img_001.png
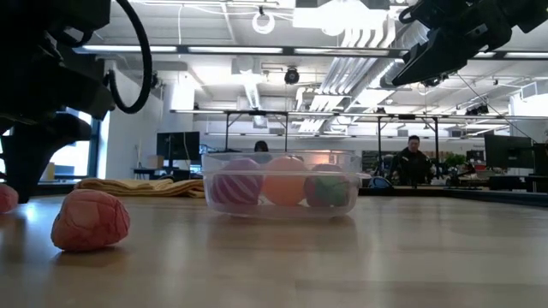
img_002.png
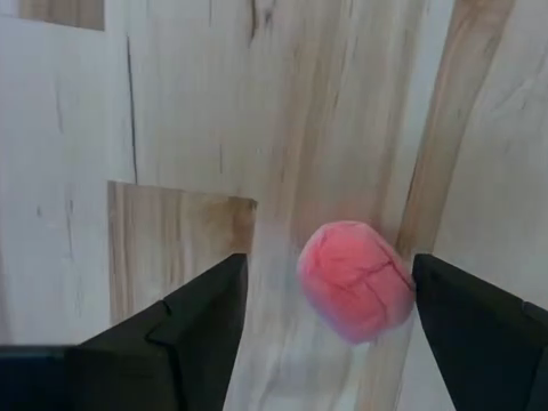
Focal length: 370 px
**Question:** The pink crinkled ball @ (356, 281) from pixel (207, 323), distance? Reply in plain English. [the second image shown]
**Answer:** ~3.9 centimeters

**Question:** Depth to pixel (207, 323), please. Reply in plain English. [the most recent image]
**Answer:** Around 7.3 centimeters.

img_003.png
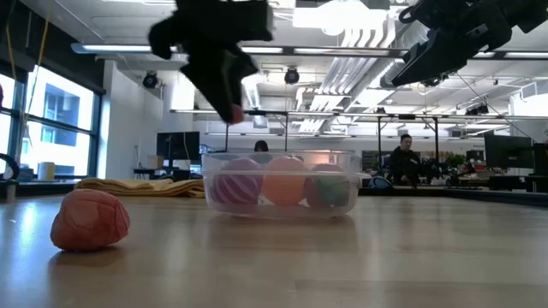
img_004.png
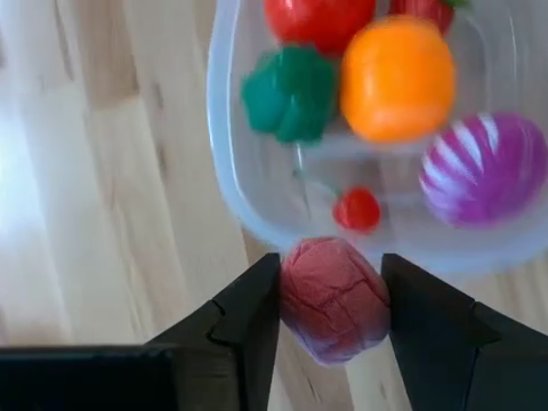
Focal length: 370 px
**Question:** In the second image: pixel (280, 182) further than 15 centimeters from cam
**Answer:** no

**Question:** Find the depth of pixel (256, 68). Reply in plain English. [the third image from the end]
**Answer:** That's 9.8 centimeters.

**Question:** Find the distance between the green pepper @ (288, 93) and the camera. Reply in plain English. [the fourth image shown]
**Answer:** Maybe 15.8 centimeters.

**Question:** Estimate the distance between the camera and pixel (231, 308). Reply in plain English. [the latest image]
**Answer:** Somewhere near 7.1 centimeters.

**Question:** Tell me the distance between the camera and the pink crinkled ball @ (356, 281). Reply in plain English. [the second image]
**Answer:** Roughly 9.3 centimeters from the viewpoint.

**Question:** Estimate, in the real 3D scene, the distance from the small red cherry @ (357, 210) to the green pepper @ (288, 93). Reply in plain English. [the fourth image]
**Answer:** The distance is about 7.4 centimeters.

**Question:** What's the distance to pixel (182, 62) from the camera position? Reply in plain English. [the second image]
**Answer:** 9.8 centimeters from the camera.

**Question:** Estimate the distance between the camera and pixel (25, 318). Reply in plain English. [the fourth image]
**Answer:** It's roughly 26.8 centimeters from the lens.

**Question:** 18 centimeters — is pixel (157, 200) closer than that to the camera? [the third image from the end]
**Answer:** yes

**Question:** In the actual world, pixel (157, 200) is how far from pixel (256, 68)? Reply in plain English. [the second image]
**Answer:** ~4.7 centimeters

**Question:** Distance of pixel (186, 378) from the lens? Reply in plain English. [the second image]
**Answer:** It's 6.4 centimeters away.

